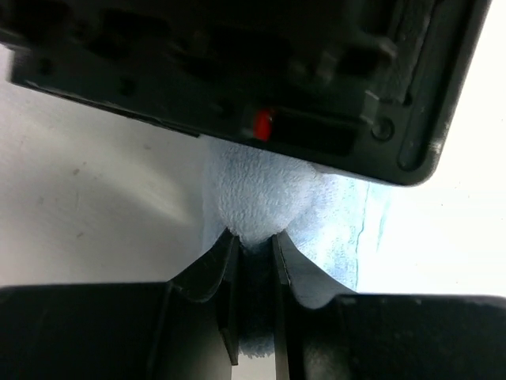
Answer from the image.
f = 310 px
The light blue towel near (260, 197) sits 36 mm from the gripper's fingertips.
